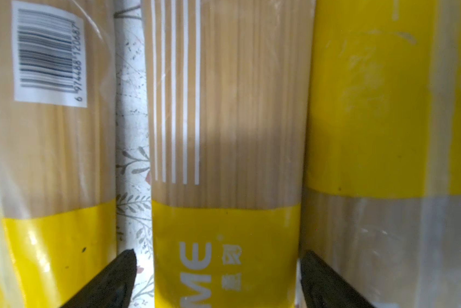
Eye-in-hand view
camera-to-PASTATIME bag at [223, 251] distance (cm): 8
